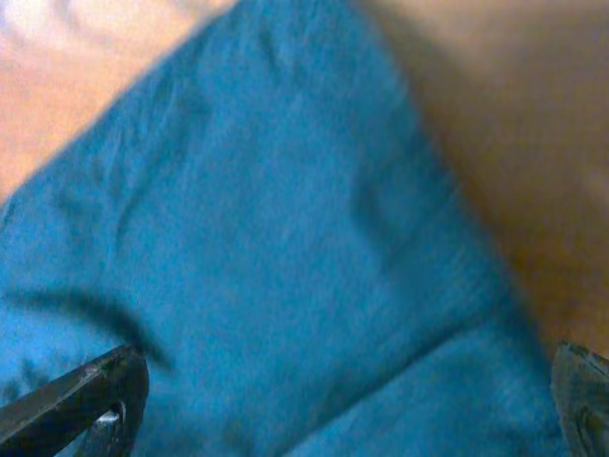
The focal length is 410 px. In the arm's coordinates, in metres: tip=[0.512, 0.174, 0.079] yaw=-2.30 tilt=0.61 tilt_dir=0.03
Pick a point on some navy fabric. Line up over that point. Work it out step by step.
Navy fabric: pixel (241, 235)
Spot straight below the gripper: (433, 311)
Offset right in the picture ≈ -0.098 m
Offset up in the picture ≈ 0.030 m
Picture right, in the arm's axes = (cos(yaw), sin(yaw)) = (cos(-2.30), sin(-2.30)) = (-0.666, -0.746)
Picture up, in the arm's axes = (-sin(yaw), cos(yaw)) = (0.746, -0.666)
Move = offset right · picture right + offset up · picture up = -0.098 · (-0.666, -0.746) + 0.030 · (0.746, -0.666) = (0.088, 0.053) m
Goal = tip + move = (0.512, 0.174) + (0.088, 0.053) = (0.600, 0.227) m
Length of the move = √(0.088² + 0.053²) = 0.103 m
Already lined up (within 0.02 m)? 0.103 ≥ 0.02, so no
